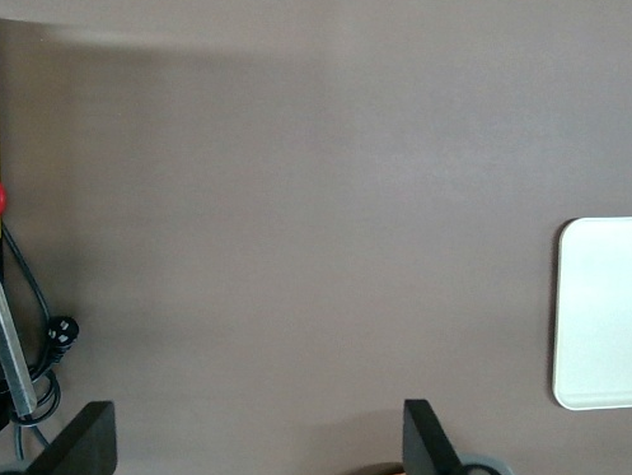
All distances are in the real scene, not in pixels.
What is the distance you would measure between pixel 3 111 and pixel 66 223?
13.9 cm

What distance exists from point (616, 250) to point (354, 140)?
375 mm

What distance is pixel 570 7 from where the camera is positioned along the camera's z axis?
604 mm

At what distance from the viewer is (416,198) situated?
60.9 cm

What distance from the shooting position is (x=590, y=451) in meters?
0.678

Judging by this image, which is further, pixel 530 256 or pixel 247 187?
pixel 530 256

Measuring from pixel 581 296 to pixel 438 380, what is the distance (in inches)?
8.65

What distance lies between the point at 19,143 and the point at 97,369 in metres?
0.278

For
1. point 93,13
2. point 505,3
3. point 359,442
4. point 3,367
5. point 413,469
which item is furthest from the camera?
point 359,442

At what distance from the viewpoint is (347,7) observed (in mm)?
574

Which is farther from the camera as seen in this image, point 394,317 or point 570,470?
point 570,470

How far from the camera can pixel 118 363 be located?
0.599m

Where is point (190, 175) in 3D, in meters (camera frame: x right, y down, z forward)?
(-0.147, -0.073, 0.578)

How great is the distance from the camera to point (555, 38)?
0.606 m

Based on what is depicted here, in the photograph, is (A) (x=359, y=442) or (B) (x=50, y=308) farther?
(A) (x=359, y=442)

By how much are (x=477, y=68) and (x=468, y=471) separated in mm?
584

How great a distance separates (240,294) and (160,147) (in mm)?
198

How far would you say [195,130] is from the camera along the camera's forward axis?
57.3cm

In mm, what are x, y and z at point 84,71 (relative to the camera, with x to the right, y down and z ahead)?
(-261, -187, 553)

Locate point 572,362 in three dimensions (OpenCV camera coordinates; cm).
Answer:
(34.3, 16.7, 65.6)

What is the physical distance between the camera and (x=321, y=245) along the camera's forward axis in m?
0.604

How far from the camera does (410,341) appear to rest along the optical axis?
2.077 feet

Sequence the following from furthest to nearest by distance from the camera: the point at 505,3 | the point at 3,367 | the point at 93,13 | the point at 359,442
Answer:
the point at 359,442, the point at 505,3, the point at 93,13, the point at 3,367
